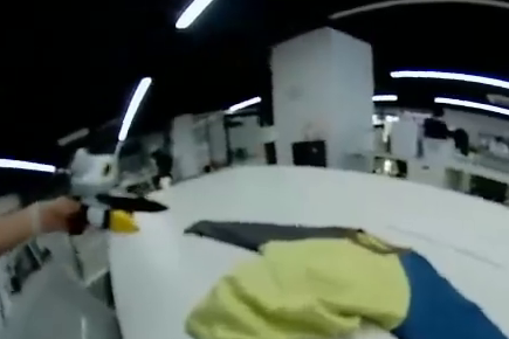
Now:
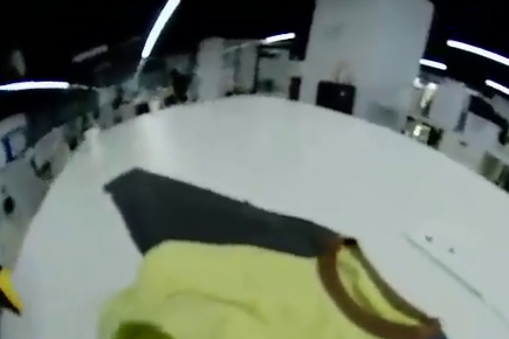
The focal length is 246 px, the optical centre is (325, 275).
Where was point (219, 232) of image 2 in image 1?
[292, 236]
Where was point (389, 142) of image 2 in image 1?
[365, 180]
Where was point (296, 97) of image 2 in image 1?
[274, 161]
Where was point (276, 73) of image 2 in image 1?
[246, 141]
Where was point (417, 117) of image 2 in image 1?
[382, 155]
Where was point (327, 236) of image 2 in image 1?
[347, 230]
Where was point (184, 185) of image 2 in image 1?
[251, 223]
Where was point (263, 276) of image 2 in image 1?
[326, 245]
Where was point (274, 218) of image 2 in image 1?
[317, 228]
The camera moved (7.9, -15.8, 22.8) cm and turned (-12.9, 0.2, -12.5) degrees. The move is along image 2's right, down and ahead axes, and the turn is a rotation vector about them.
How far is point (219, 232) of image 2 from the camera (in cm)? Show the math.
Same point in image 1: (292, 236)
Lens distortion: too large to triangulate
Depth: about 25.2 cm
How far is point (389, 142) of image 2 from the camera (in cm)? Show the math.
Same point in image 1: (365, 180)
Lens distortion: too large to triangulate
Depth: about 68.9 cm
